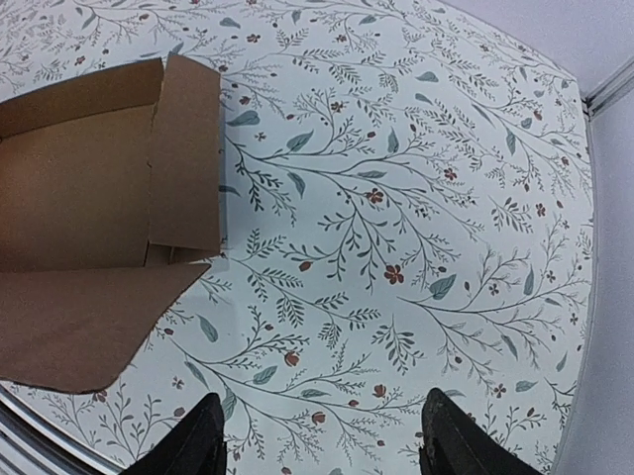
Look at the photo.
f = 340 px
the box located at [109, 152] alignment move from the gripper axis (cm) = 21.5 left / 4.1 up
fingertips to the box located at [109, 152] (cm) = 32.7
